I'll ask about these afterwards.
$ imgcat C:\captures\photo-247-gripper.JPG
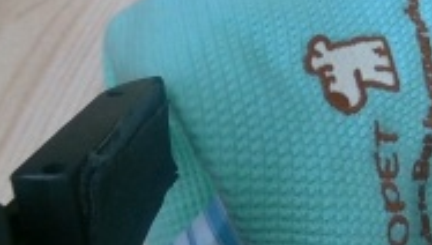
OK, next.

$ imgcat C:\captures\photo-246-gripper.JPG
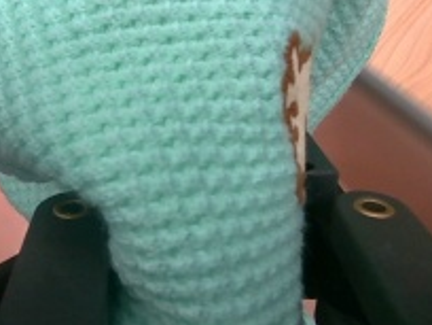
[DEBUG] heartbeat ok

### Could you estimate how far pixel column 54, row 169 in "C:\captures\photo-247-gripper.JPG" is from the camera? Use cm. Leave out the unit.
7.7

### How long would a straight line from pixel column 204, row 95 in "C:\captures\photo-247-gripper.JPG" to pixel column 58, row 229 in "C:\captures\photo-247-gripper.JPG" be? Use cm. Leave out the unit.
4.1

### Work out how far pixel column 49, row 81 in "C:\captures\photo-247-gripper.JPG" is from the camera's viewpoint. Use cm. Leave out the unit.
19.9

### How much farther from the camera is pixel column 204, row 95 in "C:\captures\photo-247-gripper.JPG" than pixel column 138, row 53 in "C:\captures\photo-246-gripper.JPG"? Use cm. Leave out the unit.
3.9

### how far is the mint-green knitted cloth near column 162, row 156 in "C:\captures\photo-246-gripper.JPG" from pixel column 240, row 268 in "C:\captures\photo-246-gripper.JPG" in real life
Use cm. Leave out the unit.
2.0

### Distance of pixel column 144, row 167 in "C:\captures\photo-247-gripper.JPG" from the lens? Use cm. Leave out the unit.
9.5

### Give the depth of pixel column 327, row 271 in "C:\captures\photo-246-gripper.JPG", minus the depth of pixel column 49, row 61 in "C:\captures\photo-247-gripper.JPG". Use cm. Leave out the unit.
-11.7

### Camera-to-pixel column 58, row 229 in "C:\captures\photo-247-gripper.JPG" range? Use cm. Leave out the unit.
7.6

